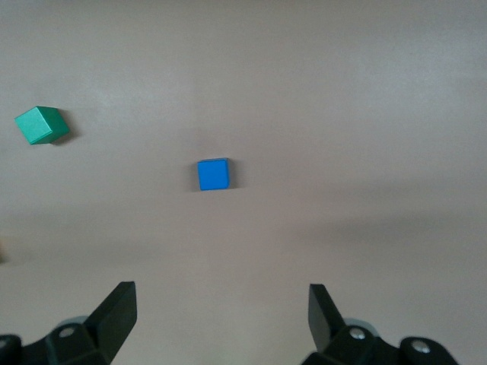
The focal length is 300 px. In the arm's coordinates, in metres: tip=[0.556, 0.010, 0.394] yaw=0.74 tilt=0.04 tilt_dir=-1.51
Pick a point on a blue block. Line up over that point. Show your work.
Blue block: pixel (214, 171)
Spot straight below the gripper: (243, 184)
Gap right in the image ≈ -0.047 m
Gap up in the image ≈ 0.030 m
Image right, in the arm's axes = (cos(yaw), sin(yaw)) = (cos(0.74), sin(0.74)) = (0.738, 0.674)
Image up, in the arm's axes = (-sin(yaw), cos(yaw)) = (-0.674, 0.738)
Move = gap right * image right + gap up * image up = -0.047 * (0.738, 0.674) + 0.030 * (-0.674, 0.738) = (-0.055, -0.010) m
Target = tip + move = (0.556, 0.010) + (-0.055, -0.010) = (0.501, 0.000) m
Distance to move = sqrt((-0.055)^2 + (-0.010)^2) = 0.056 m
Lined up before moving (within 0.02 m)? 0.056 >= 0.02, so no
